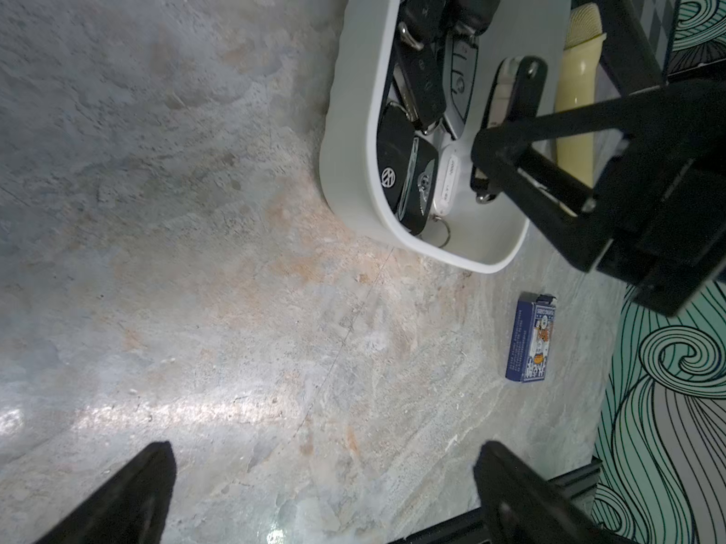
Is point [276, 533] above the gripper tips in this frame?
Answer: no
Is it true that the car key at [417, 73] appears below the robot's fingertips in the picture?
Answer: no
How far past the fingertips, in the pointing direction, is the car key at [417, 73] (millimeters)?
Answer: 191 millimeters
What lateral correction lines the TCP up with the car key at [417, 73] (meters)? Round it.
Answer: right by 0.07 meters
